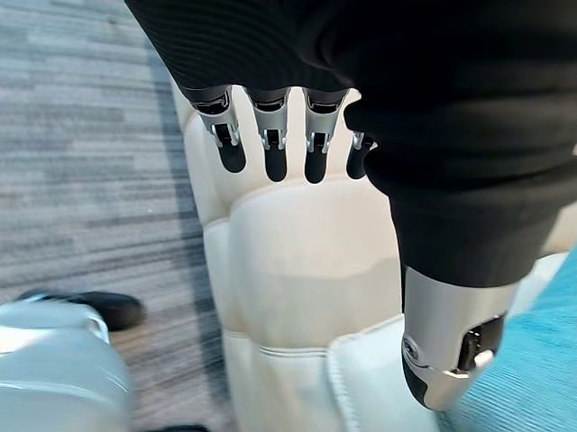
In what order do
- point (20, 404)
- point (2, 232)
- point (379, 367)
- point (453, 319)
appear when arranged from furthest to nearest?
1. point (2, 232)
2. point (379, 367)
3. point (20, 404)
4. point (453, 319)

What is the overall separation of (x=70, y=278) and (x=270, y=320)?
42.8 centimetres

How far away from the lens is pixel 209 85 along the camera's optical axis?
0.09m

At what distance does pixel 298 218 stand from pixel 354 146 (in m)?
0.13

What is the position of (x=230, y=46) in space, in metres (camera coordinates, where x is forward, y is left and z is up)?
(0.067, 0.015, 0.044)

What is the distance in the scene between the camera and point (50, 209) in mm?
521

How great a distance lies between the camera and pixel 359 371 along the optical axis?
25.9cm

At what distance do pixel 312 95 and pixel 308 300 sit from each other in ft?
0.63

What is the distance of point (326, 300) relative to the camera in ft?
0.89

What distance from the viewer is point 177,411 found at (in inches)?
21.36

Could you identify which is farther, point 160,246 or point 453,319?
point 160,246

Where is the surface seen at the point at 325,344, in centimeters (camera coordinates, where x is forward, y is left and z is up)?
(26.7, -2.9, -10.7)

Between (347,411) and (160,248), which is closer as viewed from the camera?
(347,411)

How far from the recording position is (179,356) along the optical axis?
563mm

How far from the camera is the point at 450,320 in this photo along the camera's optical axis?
6.1 cm

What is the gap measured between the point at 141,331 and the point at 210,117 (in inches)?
21.17

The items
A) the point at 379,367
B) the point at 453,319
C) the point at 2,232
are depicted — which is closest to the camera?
the point at 453,319

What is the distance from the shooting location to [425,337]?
0.222ft

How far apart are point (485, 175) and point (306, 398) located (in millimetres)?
291

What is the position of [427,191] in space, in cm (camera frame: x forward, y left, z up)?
(4.9, -2.3, 0.7)

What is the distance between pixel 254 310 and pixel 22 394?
20.5cm

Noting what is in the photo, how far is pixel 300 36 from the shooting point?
57 mm

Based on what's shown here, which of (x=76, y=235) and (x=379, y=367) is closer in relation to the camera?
(x=379, y=367)
